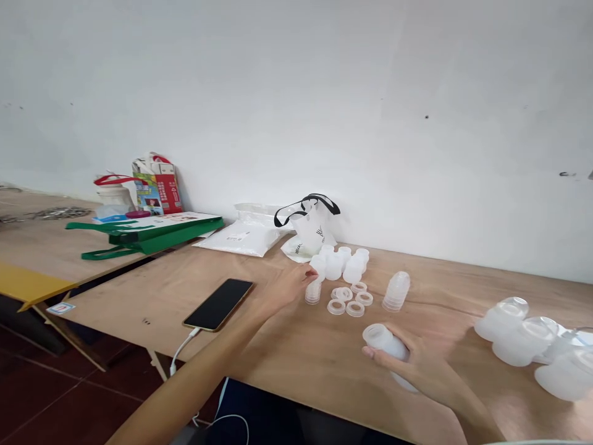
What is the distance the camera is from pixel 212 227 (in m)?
0.919

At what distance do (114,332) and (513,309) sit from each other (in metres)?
0.802

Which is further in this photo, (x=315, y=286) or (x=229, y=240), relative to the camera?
(x=229, y=240)

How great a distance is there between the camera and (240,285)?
536 millimetres

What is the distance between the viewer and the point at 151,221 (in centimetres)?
77.8

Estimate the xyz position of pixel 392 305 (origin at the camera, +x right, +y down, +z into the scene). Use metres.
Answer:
(0.233, 0.264, 0.449)

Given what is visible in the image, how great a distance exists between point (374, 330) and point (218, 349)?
0.231 m

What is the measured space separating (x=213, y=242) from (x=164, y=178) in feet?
1.485

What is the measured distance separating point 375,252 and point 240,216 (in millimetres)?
636

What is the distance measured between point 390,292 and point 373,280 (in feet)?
0.436

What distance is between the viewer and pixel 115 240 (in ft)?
2.495

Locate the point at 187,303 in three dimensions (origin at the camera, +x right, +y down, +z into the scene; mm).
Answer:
(-255, 255, 496)

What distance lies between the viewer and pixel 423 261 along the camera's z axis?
2.215 feet

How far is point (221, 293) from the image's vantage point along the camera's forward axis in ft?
1.680

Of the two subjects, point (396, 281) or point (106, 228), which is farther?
point (106, 228)

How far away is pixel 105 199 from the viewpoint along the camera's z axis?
90.5cm

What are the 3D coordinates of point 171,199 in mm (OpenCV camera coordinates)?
(-540, -130, 930)

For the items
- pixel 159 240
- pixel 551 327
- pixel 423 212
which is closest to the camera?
pixel 551 327

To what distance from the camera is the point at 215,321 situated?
429 millimetres

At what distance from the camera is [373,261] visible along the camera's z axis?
0.688 meters

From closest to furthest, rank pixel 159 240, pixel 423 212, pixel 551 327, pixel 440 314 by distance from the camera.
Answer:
pixel 551 327 < pixel 440 314 < pixel 423 212 < pixel 159 240

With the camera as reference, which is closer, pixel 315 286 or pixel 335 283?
pixel 315 286

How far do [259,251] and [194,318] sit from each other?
0.285 metres
